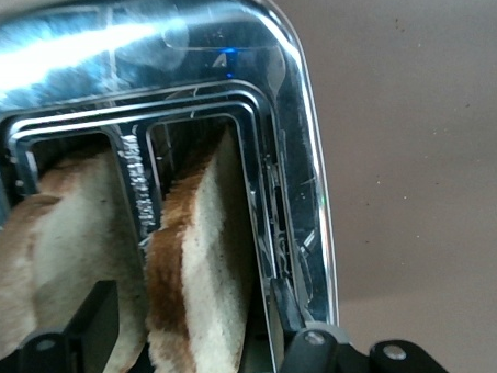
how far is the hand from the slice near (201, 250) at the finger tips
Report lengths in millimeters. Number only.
19
